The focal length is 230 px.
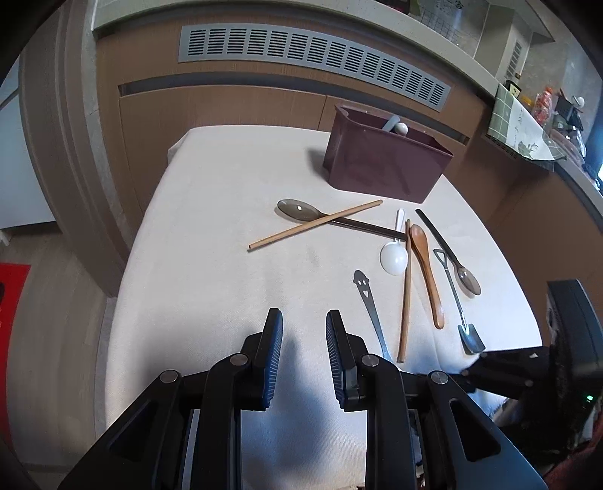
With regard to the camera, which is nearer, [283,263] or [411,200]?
[283,263]

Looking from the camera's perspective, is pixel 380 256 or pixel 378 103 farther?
pixel 378 103

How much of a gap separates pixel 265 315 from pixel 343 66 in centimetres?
45.9

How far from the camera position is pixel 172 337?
0.152 meters

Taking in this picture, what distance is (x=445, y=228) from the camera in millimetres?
325

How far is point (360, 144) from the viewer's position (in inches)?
10.41

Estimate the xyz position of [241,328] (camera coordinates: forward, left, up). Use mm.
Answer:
(170, 48, -57)

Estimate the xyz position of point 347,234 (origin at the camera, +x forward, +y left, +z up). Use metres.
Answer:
(0.263, -0.052, 0.024)

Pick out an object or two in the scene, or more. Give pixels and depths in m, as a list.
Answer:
- table [211, 233]: 0.224 m
- grey vent [312, 56]: 0.317 m
- wooden spoon [426, 270]: 0.247 m
- maroon utensil bin [383, 166]: 0.292 m
- small shovel spoon [456, 297]: 0.237 m
- white plastic spoon [394, 256]: 0.245 m

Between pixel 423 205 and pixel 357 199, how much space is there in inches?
5.31

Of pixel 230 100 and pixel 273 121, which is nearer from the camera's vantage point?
pixel 230 100

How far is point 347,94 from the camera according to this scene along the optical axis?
397mm

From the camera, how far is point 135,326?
147mm

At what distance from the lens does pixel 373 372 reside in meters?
0.071

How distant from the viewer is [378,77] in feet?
1.173

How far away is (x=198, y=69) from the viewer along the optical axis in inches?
11.67

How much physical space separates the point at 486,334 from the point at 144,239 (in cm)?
41.0

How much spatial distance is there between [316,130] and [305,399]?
1.593 ft
